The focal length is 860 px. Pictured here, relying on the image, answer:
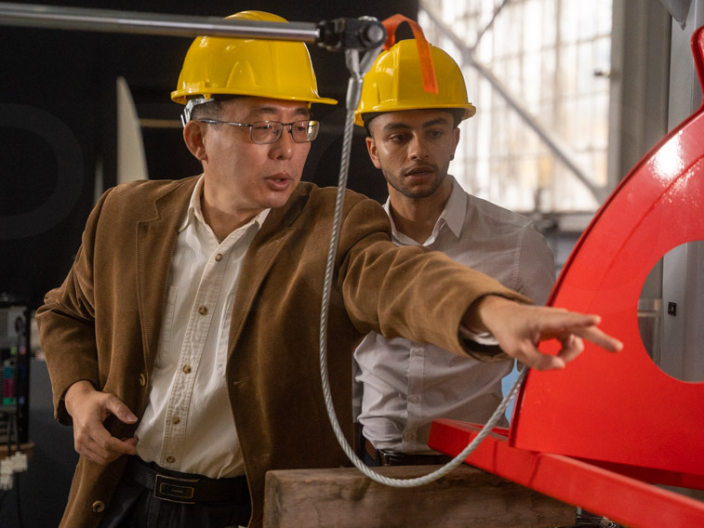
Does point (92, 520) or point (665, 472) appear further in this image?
point (92, 520)

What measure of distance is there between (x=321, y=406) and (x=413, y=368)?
7.0 inches

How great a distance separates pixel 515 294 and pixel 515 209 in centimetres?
45

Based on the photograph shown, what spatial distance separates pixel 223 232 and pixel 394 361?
387 mm

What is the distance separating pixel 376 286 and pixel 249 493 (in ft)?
1.53

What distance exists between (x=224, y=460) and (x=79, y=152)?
0.60 m

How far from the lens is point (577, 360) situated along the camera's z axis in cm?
124

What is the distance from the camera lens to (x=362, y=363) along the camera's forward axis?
1588 mm

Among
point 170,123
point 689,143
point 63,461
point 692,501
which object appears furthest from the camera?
point 63,461

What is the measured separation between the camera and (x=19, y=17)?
112 cm

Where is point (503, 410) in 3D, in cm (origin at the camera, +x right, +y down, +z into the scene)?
(21, 20, 118)

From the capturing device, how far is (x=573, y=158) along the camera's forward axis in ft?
5.20

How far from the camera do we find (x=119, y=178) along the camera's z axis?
156cm

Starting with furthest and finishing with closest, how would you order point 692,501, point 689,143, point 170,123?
point 170,123 → point 689,143 → point 692,501

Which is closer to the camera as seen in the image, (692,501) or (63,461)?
(692,501)

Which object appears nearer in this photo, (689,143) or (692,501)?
(692,501)

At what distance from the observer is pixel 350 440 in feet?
5.03

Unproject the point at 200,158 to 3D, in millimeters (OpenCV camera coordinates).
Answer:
(-263, -184, 1497)

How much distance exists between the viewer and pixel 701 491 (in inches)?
63.0

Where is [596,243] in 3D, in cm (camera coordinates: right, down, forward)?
(35, -3, 122)

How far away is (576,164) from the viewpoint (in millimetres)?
1585

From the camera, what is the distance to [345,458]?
61.1 inches

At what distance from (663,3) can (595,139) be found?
364 millimetres
